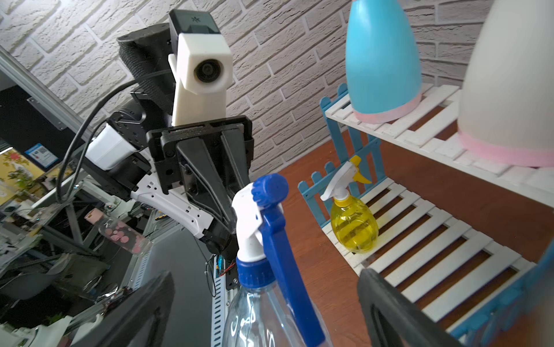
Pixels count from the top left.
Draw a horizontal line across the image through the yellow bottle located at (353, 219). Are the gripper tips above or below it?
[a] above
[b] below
b
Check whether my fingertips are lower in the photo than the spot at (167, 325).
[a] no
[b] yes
a
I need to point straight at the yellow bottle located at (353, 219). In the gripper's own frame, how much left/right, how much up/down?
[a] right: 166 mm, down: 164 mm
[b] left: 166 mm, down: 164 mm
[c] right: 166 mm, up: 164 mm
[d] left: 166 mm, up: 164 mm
a
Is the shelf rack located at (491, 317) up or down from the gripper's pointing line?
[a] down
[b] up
a
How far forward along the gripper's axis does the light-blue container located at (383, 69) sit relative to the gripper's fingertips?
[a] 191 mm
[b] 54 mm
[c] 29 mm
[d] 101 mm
a
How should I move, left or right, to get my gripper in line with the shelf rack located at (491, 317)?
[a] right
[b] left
a
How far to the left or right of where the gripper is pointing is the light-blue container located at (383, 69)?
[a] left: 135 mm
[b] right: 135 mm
b
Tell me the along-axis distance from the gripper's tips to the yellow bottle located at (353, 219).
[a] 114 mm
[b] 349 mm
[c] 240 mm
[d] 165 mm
c
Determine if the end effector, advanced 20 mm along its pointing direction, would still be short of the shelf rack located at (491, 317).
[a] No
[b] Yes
b
